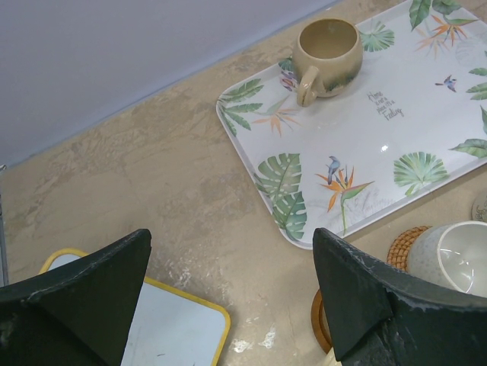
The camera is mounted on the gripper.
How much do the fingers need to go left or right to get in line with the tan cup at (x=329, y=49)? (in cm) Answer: Estimate: 13.8 cm right.
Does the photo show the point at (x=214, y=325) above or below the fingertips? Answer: In the photo, the point at (x=214, y=325) is below the fingertips.
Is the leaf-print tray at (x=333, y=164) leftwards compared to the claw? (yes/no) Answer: No
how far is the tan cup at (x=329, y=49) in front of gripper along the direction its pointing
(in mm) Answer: 380 mm more.
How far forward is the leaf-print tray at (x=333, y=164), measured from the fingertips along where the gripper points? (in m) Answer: Around 0.230 m to go.
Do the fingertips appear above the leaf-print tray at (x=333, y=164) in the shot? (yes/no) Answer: No.
